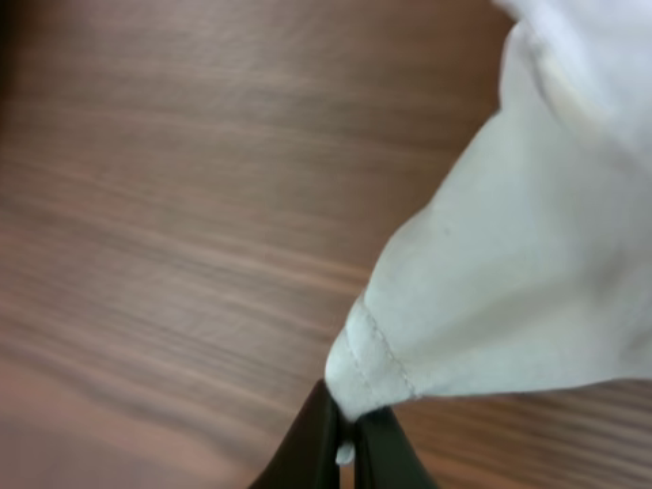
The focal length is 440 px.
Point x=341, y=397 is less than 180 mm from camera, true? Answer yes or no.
yes
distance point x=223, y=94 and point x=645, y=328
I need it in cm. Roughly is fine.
19 cm
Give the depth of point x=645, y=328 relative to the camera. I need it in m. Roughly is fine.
0.16 m
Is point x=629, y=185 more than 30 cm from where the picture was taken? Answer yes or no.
no
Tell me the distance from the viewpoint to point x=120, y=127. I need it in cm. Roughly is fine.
19 cm
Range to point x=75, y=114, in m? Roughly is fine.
0.20 m
